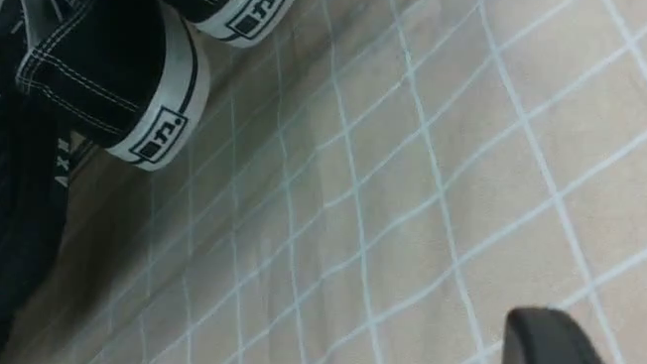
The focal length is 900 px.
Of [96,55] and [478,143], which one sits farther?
[96,55]

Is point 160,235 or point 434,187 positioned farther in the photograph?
point 160,235

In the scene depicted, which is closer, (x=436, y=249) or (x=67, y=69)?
(x=436, y=249)

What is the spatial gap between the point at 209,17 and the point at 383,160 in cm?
11.3

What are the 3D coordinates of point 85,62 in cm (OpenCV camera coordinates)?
(-12.3, -6.2, 45.8)

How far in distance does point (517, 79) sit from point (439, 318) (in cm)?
9.9

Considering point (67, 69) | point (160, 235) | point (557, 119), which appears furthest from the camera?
point (160, 235)

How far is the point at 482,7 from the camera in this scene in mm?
393

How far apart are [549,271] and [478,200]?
0.159ft

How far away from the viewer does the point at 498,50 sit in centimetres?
37.4

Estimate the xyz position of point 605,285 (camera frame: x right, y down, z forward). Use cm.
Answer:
(8.9, 3.2, 29.2)

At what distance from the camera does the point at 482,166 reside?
1.168 feet

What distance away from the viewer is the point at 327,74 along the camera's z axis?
0.487 meters

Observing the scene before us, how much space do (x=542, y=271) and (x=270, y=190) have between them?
0.216m

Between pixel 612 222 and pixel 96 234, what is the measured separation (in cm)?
50.0

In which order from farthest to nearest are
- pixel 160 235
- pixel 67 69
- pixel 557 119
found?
pixel 160 235, pixel 67 69, pixel 557 119

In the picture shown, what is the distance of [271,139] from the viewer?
521 millimetres

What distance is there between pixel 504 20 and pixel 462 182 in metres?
0.072

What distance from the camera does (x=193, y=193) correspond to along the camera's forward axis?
601 millimetres

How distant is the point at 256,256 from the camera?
1.602 ft

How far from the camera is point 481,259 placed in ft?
1.109

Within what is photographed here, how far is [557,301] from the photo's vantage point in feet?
1.002

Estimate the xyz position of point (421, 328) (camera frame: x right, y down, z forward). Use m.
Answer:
(0.037, 0.056, 0.350)
